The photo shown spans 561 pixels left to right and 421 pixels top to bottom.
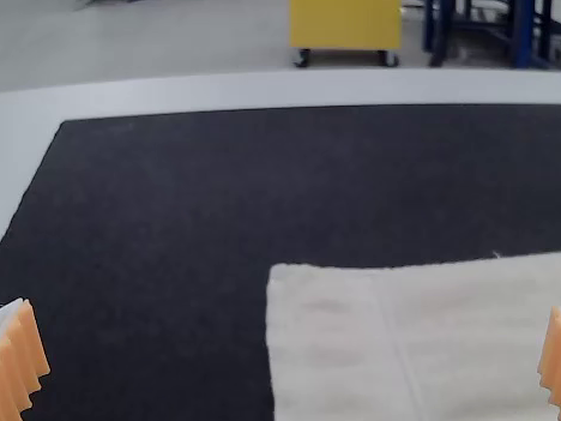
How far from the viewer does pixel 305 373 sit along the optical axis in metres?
0.414

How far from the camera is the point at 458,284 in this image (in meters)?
0.500

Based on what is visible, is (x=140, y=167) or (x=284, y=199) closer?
(x=284, y=199)

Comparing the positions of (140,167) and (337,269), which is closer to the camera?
(337,269)

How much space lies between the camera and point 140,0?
249.47 inches

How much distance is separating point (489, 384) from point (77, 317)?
296mm

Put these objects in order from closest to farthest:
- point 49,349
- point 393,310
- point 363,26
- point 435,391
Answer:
point 435,391 → point 49,349 → point 393,310 → point 363,26

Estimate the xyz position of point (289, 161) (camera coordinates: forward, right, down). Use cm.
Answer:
(71.9, 1.0, -5.3)

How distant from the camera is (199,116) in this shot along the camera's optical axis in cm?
86.0

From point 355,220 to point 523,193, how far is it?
7.51 inches

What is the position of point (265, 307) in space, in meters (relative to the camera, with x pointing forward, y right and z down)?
(0.480, -0.011, 0.071)

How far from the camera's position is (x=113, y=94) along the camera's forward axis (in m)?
0.969

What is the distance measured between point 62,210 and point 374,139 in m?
0.373

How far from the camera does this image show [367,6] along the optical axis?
380.1 centimetres

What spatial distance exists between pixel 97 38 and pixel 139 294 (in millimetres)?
4671

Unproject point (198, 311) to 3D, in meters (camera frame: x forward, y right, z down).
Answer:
(0.475, -0.060, 0.073)

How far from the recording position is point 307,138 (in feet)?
2.566

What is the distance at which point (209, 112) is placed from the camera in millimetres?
872

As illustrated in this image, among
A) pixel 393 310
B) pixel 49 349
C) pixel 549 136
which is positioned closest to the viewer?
pixel 49 349

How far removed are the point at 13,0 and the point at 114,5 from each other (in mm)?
1546

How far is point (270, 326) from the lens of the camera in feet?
1.506

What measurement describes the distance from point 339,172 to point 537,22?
13.900 feet

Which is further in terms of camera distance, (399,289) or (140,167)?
(140,167)
